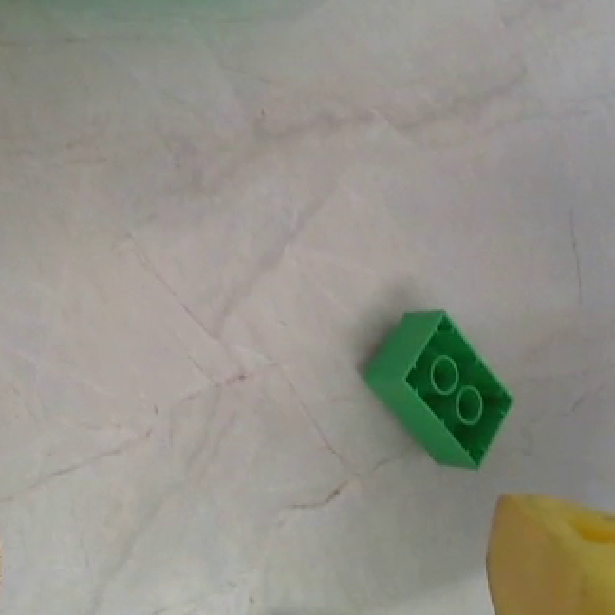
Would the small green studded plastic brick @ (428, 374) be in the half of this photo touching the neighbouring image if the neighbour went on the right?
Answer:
yes
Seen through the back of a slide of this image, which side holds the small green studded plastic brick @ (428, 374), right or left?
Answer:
left
